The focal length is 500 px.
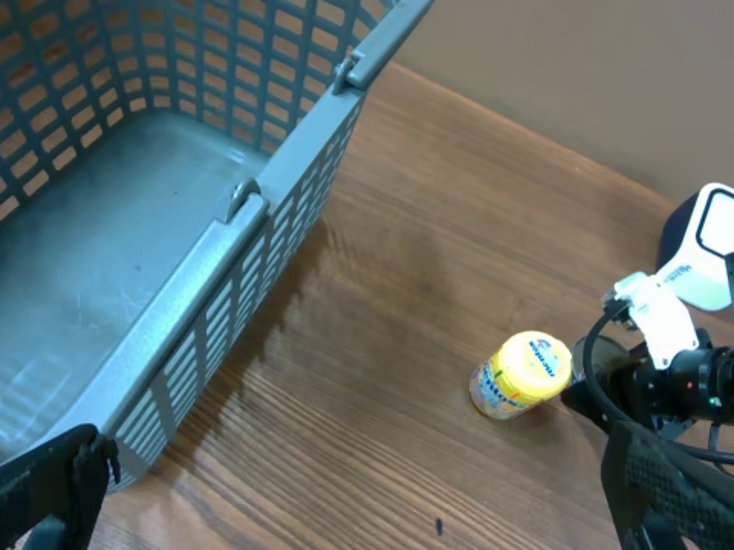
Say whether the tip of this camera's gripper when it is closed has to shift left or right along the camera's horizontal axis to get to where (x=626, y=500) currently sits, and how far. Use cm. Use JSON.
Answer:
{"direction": "right", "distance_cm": 4.9}

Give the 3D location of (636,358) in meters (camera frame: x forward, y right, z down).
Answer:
(0.426, 0.231, 0.071)

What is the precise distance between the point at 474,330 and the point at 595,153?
0.369 meters

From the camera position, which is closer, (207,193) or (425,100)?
(207,193)

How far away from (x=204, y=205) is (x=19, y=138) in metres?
0.164

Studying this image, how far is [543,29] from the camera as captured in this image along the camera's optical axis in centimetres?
62.1

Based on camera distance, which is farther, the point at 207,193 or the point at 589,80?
the point at 589,80

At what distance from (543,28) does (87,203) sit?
0.565 m

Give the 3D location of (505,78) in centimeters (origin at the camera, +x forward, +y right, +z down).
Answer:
(68.8, 19.2, -27.3)

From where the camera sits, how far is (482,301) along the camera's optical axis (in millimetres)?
541

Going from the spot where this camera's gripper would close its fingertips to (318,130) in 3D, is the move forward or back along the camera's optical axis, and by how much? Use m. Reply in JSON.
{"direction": "forward", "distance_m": 0.141}

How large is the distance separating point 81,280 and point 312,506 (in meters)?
0.280

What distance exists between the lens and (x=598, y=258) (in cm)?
60.9

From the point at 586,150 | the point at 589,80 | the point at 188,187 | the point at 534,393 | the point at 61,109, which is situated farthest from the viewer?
the point at 586,150

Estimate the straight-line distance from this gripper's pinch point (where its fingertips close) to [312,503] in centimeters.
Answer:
34.8

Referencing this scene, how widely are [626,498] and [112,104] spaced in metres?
0.551

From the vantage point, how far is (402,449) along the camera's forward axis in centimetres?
44.2

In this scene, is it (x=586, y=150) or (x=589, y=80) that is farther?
(x=586, y=150)

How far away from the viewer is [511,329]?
531 millimetres

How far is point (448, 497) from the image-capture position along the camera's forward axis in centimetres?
43.0

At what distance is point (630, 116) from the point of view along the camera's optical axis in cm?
65.5

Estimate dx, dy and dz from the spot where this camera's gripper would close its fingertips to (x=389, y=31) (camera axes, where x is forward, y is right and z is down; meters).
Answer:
(0.181, 0.015, -0.170)

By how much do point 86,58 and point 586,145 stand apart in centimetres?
62.8

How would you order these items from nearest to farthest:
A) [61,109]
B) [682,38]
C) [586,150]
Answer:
[61,109]
[682,38]
[586,150]

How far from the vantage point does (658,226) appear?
0.662 metres

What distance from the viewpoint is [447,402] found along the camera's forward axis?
47.4 cm

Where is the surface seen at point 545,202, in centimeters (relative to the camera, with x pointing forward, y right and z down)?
(64.0, 22.9, -9.3)
